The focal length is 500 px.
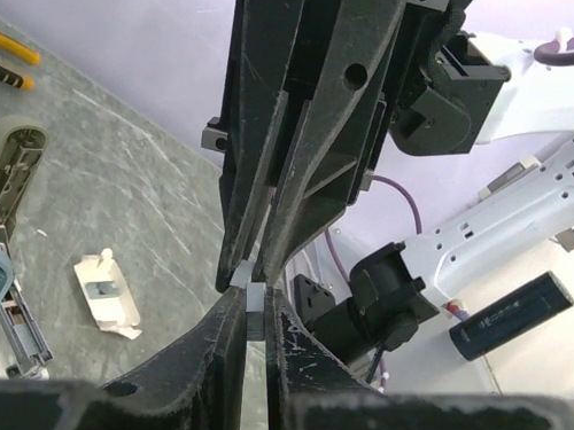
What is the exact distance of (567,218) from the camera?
44.0cm

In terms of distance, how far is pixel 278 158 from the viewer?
168 millimetres

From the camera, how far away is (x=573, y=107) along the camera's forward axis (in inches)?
13.40

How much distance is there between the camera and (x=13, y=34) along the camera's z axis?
1.756 ft

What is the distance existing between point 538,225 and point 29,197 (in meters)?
0.44

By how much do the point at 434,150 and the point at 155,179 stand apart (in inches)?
13.62

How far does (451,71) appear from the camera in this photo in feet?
0.96

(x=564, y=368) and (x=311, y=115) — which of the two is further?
(x=564, y=368)

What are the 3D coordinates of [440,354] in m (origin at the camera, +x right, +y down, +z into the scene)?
(0.258, 0.237, 0.831)

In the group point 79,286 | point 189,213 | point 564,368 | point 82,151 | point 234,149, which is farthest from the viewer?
point 564,368

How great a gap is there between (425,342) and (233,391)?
772 mm

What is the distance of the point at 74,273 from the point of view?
390mm

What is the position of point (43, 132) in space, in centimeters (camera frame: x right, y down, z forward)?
(-14.5, -4.9, 29.2)

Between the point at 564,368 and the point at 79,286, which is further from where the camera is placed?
the point at 564,368

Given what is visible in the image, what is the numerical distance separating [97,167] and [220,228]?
0.526 feet

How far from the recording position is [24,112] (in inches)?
18.46

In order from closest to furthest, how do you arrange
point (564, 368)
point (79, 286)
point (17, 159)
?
point (17, 159)
point (79, 286)
point (564, 368)

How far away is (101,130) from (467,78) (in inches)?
15.63

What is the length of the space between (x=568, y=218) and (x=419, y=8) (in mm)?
326

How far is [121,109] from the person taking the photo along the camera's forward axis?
1.960 feet

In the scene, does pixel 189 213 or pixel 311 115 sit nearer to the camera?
pixel 311 115

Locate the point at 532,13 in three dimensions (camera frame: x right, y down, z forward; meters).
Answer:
(0.305, -0.251, 0.630)

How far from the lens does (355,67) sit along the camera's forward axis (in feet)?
0.56
